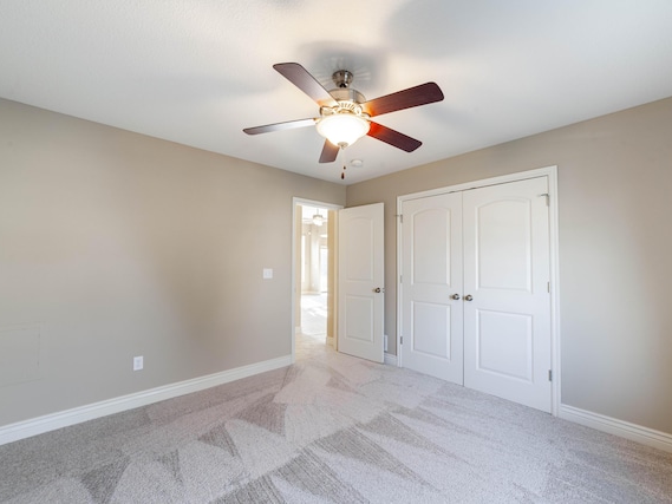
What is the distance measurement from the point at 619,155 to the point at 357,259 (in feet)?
9.34

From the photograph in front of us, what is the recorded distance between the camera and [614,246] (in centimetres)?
227

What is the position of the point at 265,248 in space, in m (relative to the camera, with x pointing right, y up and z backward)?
(-0.85, 0.04, -3.63)

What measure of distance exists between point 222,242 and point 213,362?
1284mm

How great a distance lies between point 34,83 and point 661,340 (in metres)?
4.68

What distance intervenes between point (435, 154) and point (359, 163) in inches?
33.4

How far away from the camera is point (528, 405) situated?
268 cm

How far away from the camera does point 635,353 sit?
85.1 inches

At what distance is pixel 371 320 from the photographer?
157 inches

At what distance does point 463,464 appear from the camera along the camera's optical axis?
1919 mm

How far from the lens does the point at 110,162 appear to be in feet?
8.66

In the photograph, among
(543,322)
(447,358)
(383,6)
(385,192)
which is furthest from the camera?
(385,192)

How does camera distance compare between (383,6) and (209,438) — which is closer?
(383,6)

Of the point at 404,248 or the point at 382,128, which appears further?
the point at 404,248

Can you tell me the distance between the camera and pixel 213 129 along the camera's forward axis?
2683 mm

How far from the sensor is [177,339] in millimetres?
2972

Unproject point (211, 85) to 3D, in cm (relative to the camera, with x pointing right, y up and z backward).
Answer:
(-83, 112, -202)

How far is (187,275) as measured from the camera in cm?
304

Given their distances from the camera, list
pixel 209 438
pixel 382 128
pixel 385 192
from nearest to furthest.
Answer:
pixel 382 128 < pixel 209 438 < pixel 385 192

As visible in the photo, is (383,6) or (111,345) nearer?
(383,6)

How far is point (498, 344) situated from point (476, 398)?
566 millimetres

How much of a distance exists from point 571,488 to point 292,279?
3046 mm

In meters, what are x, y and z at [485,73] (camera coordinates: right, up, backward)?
(0.95, 1.12, -1.86)
